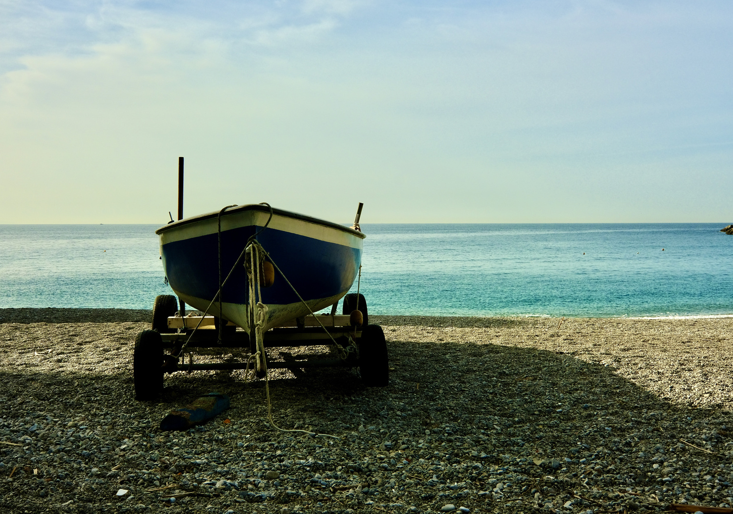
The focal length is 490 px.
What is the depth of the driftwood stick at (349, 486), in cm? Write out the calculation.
Edges: (330, 489), (367, 484)
True size ≈ 24.2 cm
Size in the image = √((367 − 330)² + (489 − 484)²) = 37 px
Distance from the camera = focal length × true size / size in the image = 490 × 24.2 / 37 = 320.5 cm
